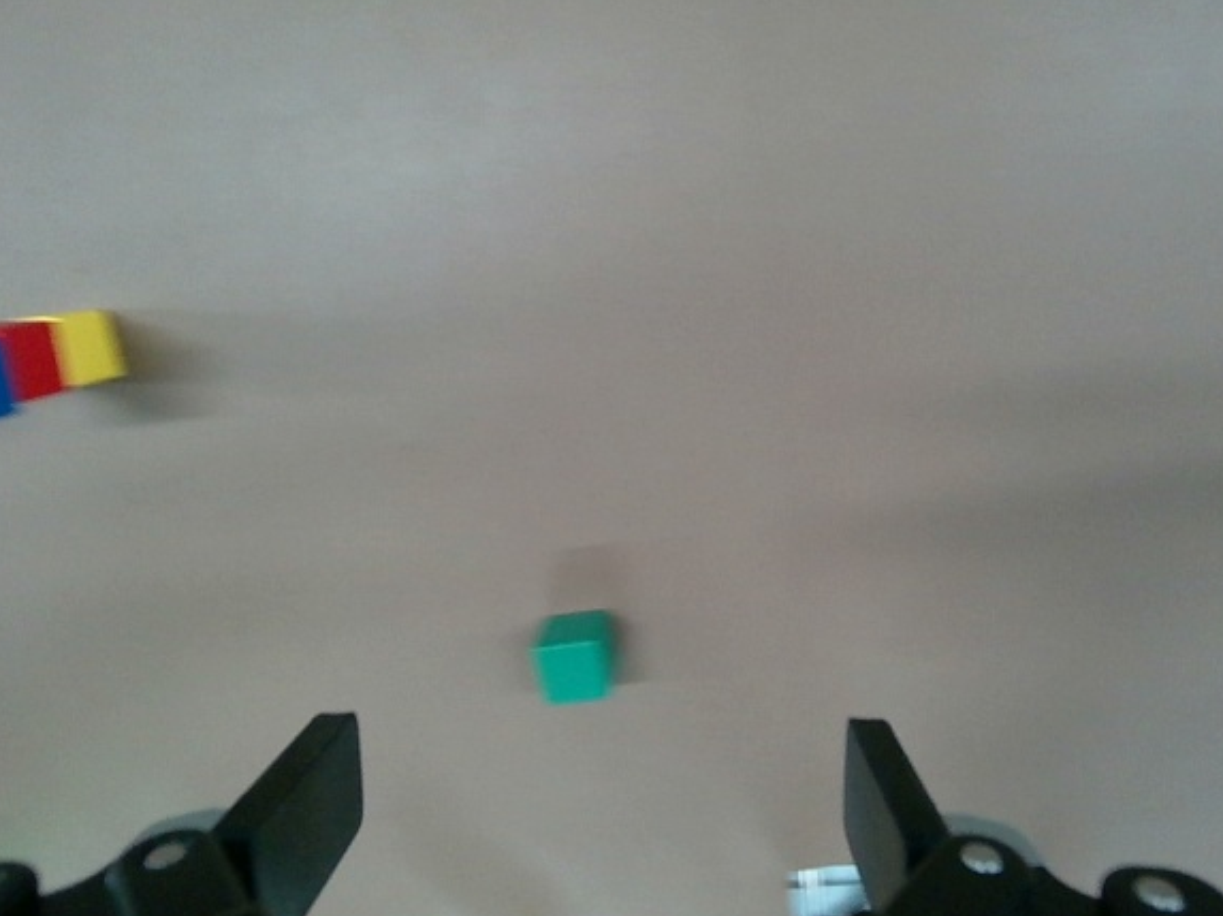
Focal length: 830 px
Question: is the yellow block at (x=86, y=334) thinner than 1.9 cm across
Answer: no

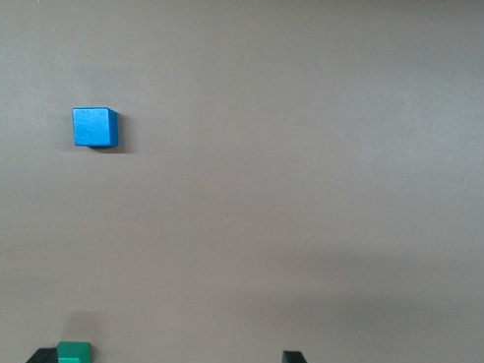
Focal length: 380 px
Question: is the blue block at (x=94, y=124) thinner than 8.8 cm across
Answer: yes

